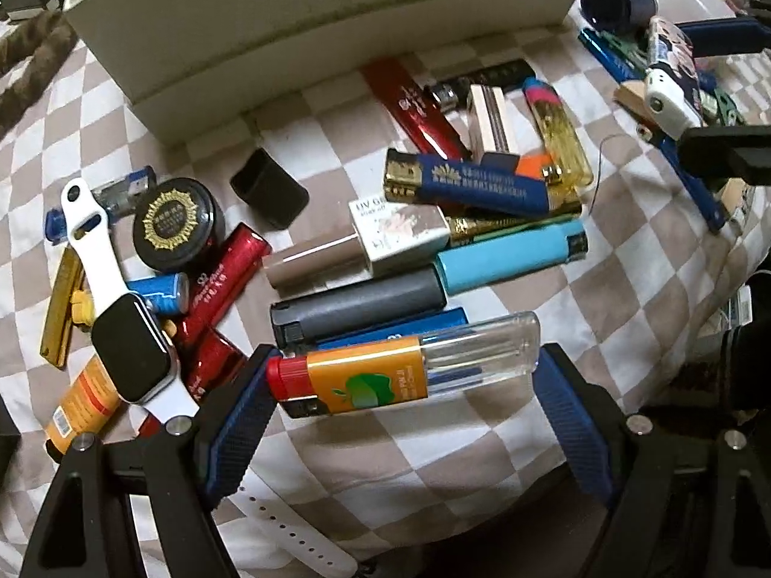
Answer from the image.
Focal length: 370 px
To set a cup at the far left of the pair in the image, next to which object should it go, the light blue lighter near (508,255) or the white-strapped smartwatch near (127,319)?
the white-strapped smartwatch
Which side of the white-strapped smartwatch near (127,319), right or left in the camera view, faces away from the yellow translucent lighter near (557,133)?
left
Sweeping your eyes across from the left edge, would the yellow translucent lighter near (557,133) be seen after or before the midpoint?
after
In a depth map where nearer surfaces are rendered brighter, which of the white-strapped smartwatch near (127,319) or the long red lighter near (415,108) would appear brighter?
the white-strapped smartwatch
